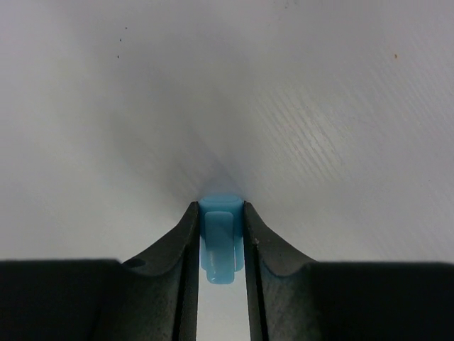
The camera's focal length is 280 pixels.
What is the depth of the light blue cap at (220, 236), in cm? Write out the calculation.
True size ≈ 4.5 cm
Edge pixels: (220, 195), (222, 283)
Size in pixels = √((222 - 220)² + (283 - 195)²) = 88 px
Distance from the camera = focal length × true size / size in pixels = 280 × 4.5 / 88 = 14.3 cm
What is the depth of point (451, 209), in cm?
14.6
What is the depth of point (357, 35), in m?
0.128
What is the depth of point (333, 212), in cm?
14.9
